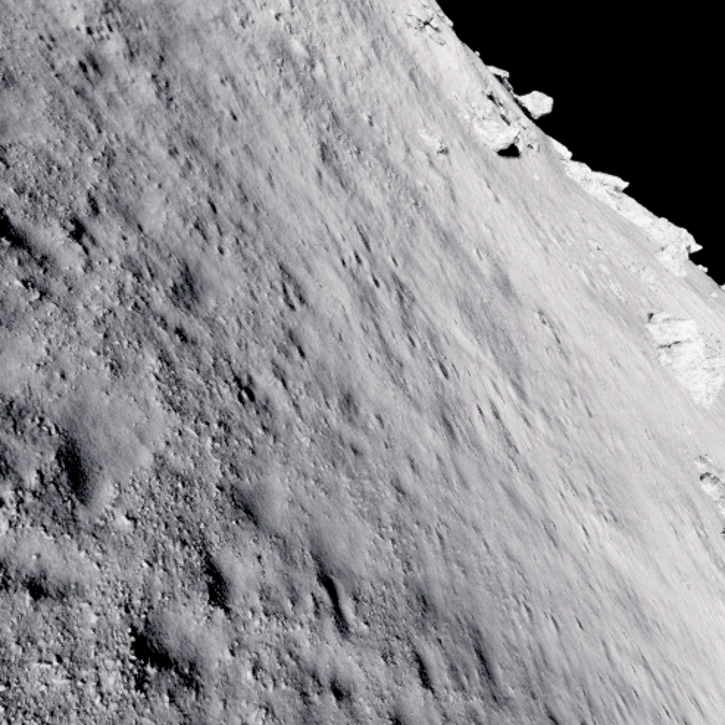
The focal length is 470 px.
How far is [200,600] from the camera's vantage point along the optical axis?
6249 millimetres

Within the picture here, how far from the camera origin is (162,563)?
6.13 m

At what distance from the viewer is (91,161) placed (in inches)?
344

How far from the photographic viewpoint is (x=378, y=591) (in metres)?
8.51

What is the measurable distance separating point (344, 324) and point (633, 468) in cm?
1592

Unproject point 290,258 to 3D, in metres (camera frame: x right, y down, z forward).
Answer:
(-1.86, -2.78, 12.24)

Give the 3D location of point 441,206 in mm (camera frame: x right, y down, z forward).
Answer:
(4074, -7981, 23142)

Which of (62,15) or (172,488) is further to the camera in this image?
(62,15)

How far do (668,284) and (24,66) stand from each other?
48.8m

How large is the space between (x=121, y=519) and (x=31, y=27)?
10.0 meters

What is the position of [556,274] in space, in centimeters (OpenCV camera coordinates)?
(1225, -562, 2863)

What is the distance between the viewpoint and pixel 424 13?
35432 mm

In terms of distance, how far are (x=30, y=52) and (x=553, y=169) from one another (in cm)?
4442

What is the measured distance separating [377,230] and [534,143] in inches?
1248

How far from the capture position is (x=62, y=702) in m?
4.86

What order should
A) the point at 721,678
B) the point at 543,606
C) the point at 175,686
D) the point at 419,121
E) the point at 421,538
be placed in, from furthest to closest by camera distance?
1. the point at 419,121
2. the point at 721,678
3. the point at 543,606
4. the point at 421,538
5. the point at 175,686

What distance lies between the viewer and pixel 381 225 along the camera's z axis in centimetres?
1790

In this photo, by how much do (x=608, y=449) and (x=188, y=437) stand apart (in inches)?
737

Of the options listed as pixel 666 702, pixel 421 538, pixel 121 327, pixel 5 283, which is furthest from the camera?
pixel 666 702

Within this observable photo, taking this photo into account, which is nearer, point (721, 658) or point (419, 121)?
point (721, 658)

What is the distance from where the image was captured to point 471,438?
14152 millimetres

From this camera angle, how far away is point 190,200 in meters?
10.3

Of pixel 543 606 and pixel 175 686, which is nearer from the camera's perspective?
pixel 175 686
